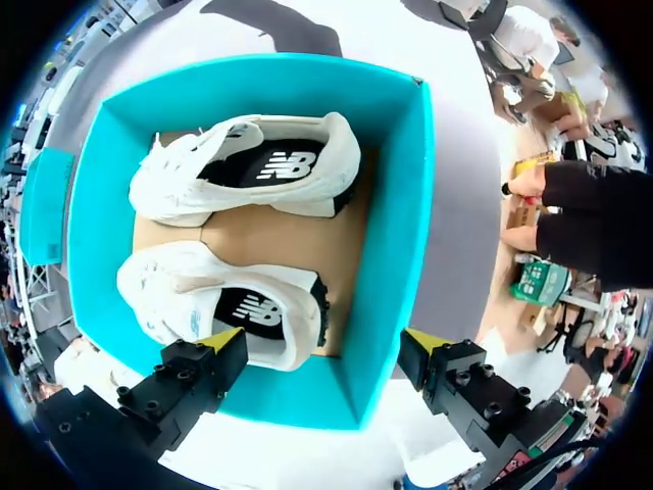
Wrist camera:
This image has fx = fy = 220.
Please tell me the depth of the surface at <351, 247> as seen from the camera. Around 26.0cm.
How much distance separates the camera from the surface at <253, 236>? Around 25.3cm.
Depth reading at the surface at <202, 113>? Around 19.8cm.
